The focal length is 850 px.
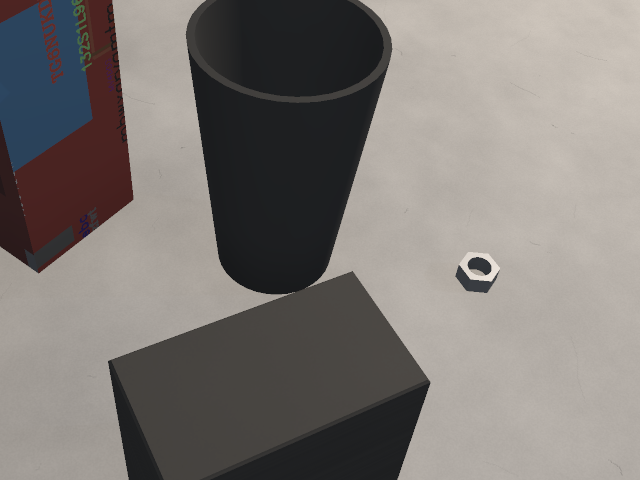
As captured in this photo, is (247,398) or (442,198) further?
(442,198)

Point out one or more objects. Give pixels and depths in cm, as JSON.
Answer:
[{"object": "nut", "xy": [481, 265], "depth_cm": 38.3}]

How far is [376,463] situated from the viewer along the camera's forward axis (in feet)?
0.882

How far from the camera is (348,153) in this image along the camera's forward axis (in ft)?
1.012

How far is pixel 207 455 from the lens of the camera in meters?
0.222

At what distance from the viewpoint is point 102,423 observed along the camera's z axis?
31.9 centimetres

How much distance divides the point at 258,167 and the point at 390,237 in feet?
0.364

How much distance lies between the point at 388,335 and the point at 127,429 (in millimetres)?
81

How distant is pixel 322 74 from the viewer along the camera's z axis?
0.342 m

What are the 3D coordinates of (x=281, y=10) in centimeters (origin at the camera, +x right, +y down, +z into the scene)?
(-1.5, -8.8, 32.7)

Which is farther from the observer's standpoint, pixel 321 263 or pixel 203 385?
pixel 321 263

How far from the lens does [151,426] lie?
0.226 metres

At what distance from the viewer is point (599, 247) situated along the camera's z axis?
402mm

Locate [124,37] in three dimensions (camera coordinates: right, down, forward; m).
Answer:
(-0.110, -0.114, 0.478)

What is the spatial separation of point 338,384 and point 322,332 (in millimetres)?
18

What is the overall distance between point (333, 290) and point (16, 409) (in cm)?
14.0

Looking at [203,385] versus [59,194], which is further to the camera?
[59,194]

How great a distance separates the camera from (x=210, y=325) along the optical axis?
0.249m
